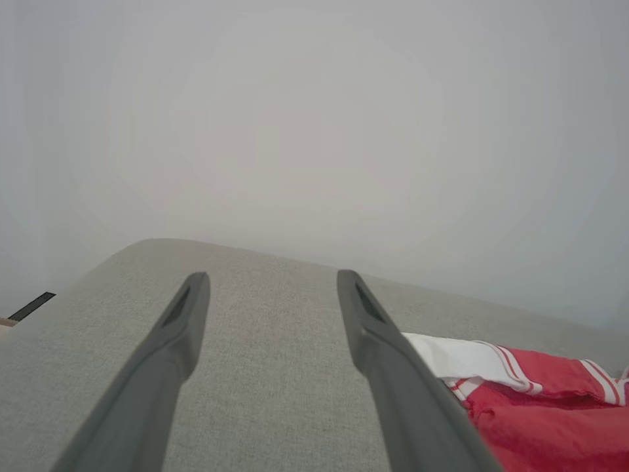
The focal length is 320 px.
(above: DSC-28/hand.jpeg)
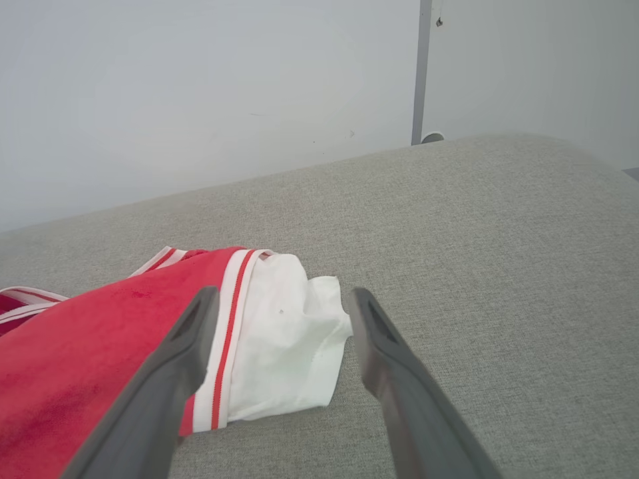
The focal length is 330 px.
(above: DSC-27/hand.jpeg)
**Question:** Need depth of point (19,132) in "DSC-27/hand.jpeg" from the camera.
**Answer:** I'd estimate 18.0 inches.

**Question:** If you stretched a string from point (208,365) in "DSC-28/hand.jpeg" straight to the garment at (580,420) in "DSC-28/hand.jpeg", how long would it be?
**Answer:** They're about 11.7 inches apart.

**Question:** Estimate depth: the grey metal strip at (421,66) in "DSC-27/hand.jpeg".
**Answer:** I'd estimate 21.2 inches.

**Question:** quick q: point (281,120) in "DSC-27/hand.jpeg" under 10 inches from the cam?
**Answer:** No.

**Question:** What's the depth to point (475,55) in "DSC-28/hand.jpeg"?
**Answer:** Estimated at 21.6 inches.

